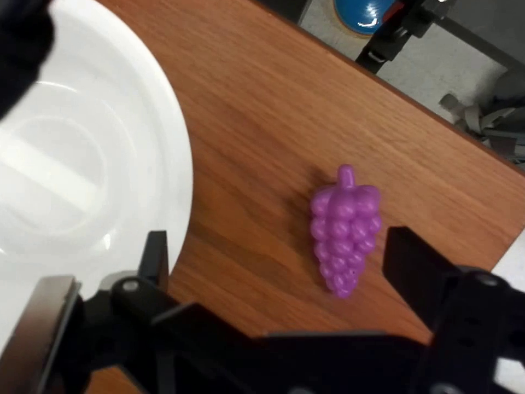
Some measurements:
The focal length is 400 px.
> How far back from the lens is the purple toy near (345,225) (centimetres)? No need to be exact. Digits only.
24
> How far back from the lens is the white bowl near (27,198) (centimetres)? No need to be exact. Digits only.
28
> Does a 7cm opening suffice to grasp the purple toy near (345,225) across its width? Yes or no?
yes
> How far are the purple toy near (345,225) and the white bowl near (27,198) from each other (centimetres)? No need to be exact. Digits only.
22
